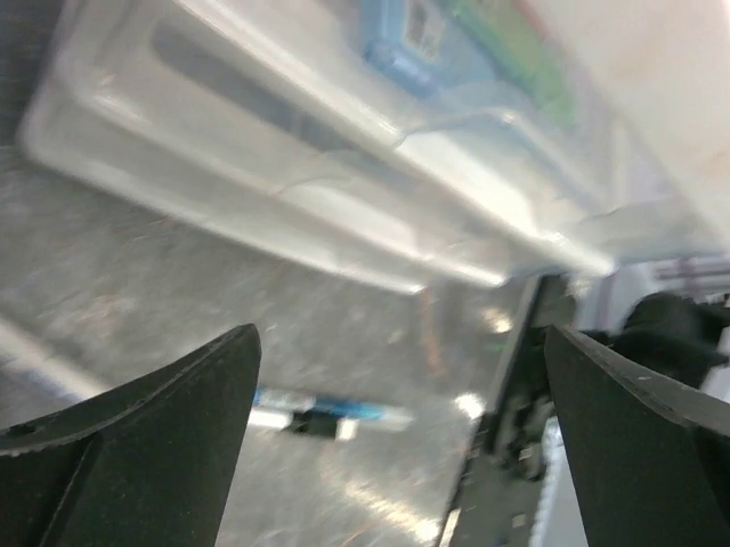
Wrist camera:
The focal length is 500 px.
How long is a straight line from the fingertips to the blue pen located at <384, 416>? Measure in centimetres. A rough figure will do. -> The blue pen located at <384, 416> is 18 centimetres away.
